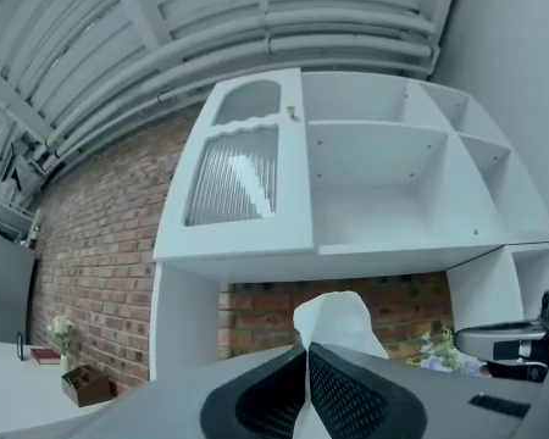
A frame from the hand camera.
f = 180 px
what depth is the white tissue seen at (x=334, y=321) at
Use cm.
About 10.7 centimeters from the camera.

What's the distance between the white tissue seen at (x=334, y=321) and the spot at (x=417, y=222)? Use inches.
Somewhere around 22.3 inches.

